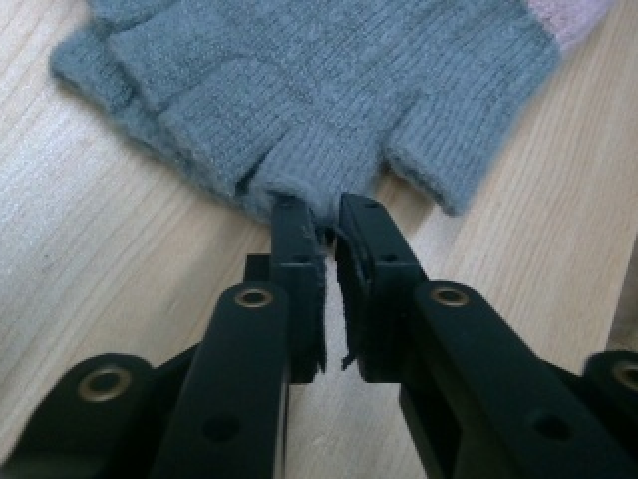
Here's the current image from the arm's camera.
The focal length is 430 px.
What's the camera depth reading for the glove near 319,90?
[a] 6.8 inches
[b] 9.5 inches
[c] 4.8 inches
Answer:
c
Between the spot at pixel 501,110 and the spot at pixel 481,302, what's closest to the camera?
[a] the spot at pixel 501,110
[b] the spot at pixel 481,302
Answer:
b
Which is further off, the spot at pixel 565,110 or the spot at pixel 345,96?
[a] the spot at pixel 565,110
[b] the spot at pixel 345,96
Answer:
a
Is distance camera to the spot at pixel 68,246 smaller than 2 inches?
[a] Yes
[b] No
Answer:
b
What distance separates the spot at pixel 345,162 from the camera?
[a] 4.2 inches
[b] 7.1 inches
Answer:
a
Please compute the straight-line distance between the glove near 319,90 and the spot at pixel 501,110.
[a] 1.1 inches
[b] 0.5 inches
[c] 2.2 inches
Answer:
c
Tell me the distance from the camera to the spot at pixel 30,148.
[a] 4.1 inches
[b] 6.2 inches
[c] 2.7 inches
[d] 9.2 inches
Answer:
a
